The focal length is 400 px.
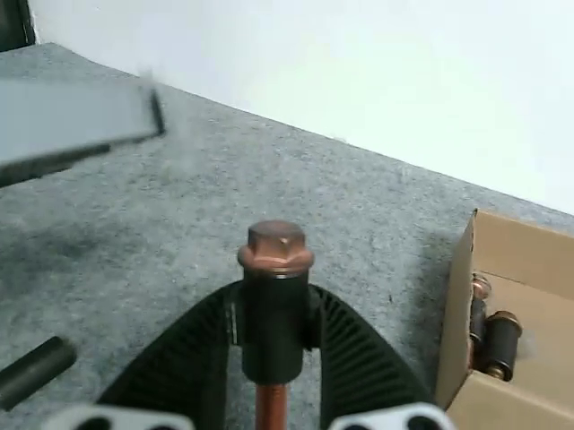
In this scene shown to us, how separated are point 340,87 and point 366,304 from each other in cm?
27.2

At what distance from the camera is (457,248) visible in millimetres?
307

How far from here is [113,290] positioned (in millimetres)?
256

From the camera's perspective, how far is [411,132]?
44.4 cm

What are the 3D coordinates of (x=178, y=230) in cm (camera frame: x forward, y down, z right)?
(31.2, 1.2, -9.2)

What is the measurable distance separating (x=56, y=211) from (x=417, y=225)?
296 millimetres

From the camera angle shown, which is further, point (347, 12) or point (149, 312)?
point (347, 12)

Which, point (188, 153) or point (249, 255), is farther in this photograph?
point (188, 153)

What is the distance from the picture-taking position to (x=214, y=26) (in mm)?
485

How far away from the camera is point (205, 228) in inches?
12.51

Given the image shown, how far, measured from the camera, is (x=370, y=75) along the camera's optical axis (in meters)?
0.433

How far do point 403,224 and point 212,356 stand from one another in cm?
28.8

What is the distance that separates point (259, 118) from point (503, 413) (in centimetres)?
41.5

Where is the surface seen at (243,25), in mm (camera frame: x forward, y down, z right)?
(468, -219, -63)

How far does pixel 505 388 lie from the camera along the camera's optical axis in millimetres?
172

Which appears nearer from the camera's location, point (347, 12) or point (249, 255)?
point (249, 255)

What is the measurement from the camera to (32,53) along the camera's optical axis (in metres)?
0.597

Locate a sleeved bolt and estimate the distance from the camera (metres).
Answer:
[273, 322], 0.113 metres
